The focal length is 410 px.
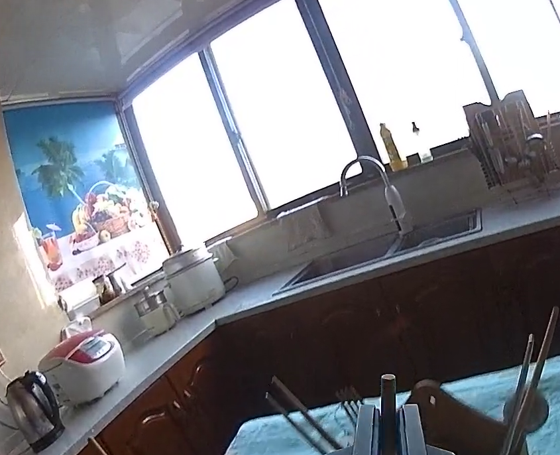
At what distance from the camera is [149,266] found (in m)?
2.318

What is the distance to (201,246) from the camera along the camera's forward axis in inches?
79.65

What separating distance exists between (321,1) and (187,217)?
1444 millimetres

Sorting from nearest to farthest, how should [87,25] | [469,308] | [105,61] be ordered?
1. [469,308]
2. [87,25]
3. [105,61]

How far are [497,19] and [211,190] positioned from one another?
1.749 meters

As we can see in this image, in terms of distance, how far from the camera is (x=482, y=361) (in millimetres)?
1168

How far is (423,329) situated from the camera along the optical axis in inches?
48.74

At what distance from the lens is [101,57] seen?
199.4 centimetres

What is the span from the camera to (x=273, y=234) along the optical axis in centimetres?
203.0

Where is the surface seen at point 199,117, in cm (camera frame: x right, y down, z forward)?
(-49.1, -64.9, 231.2)

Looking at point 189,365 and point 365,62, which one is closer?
point 189,365

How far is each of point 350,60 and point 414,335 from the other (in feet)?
4.446

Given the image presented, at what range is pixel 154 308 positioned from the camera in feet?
6.108

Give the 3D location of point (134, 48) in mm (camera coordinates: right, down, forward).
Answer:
(-879, -1042, 2101)

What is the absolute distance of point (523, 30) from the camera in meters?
1.490

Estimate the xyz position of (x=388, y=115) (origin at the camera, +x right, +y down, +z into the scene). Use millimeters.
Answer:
(486, -543, 1850)

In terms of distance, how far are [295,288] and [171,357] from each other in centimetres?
52.2

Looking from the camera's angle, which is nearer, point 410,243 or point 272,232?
point 410,243

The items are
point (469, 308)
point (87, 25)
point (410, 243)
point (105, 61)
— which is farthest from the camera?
point (105, 61)

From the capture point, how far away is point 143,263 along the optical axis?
2288mm

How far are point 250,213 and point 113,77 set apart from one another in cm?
127.0

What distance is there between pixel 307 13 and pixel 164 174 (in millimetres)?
1259

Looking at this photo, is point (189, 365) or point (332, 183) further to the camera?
point (332, 183)
